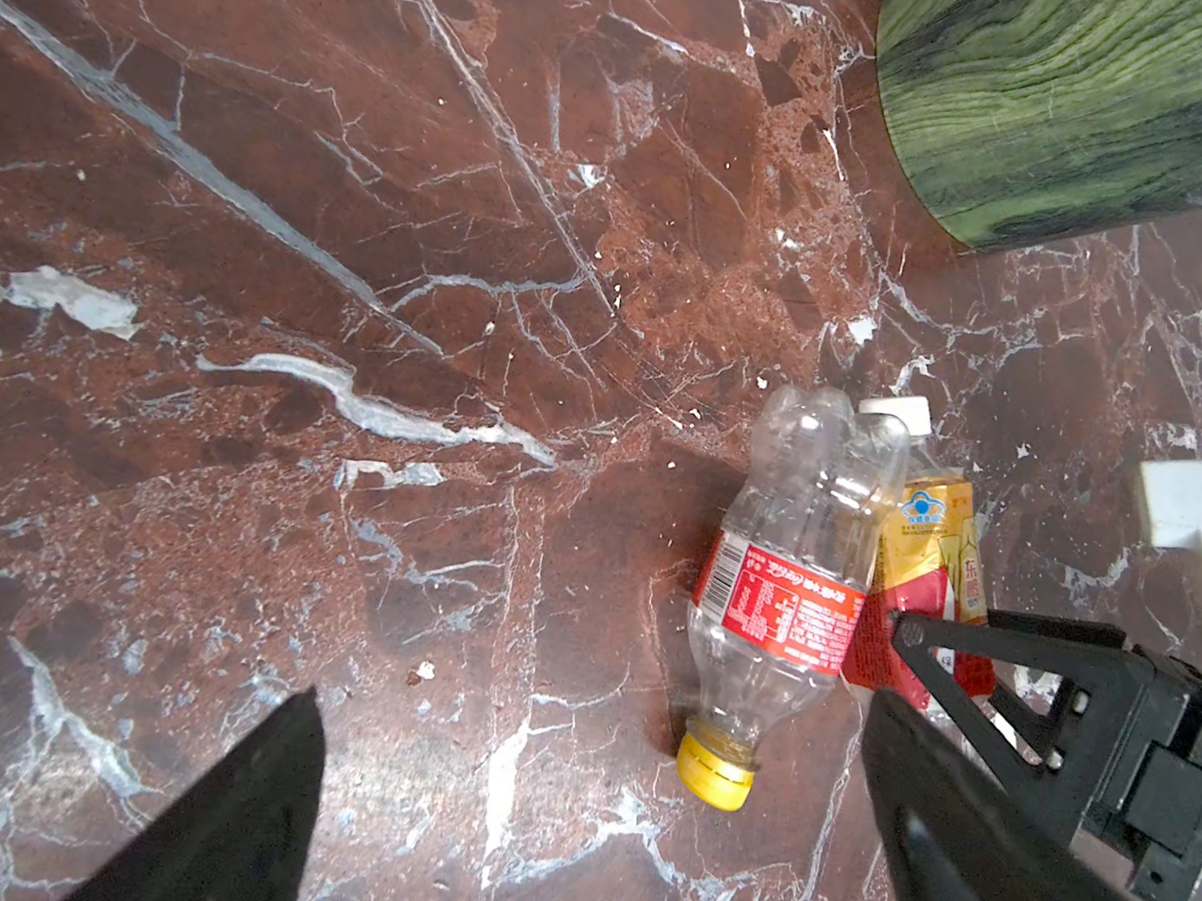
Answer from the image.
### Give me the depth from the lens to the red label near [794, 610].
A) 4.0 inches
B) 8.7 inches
B) 8.7 inches

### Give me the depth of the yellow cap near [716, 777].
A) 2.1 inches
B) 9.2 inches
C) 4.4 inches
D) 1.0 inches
B) 9.2 inches

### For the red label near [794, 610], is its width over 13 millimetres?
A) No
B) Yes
B) Yes

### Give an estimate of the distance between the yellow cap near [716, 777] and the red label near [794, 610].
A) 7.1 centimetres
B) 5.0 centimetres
A) 7.1 centimetres

